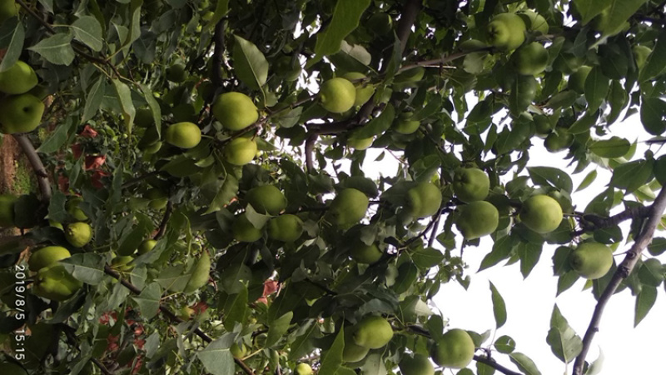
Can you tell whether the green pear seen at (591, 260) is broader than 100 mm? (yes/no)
no
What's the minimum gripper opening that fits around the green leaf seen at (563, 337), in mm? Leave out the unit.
44
